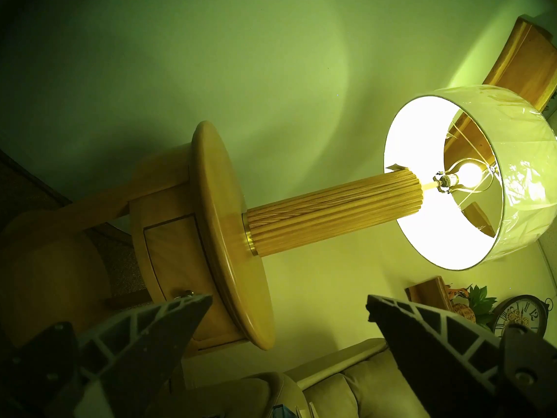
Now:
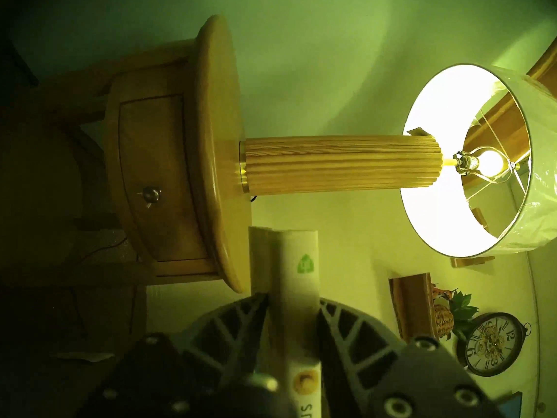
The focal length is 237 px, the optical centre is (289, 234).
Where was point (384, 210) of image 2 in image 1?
[386, 224]
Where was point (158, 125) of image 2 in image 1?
[180, 242]
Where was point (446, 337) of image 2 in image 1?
hidden
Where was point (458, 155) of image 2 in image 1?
[437, 176]
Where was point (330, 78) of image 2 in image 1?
[308, 128]
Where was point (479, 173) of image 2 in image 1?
[460, 187]
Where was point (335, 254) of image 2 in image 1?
[348, 276]
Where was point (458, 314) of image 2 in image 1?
[478, 309]
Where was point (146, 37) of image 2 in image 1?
[136, 129]
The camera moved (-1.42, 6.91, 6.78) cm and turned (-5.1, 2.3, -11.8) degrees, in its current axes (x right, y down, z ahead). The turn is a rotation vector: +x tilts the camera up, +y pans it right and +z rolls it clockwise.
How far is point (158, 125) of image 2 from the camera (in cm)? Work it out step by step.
Same point in image 1: (180, 242)
Lens distortion: too large to triangulate
Depth by eye ≈ 24.0 cm
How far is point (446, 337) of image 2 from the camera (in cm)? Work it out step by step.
Same point in image 1: hidden, so can't triangulate
Depth by eye ≈ 115.1 cm
